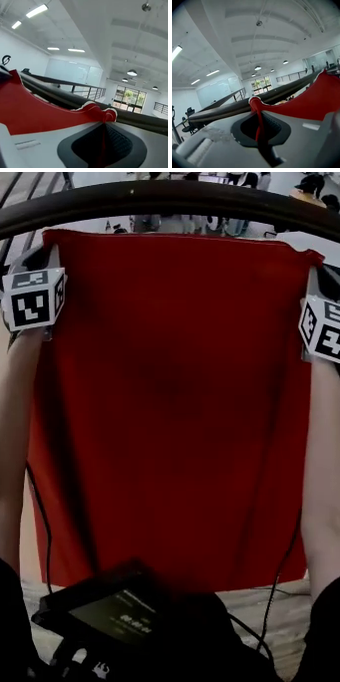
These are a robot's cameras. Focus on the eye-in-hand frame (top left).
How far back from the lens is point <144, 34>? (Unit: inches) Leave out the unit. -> 77.3
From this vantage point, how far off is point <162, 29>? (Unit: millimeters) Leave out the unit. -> 1260
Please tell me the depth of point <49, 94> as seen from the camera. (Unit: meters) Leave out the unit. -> 0.376
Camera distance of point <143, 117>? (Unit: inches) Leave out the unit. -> 8.2
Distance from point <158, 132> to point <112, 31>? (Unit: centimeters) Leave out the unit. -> 373.5
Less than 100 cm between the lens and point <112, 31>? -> No
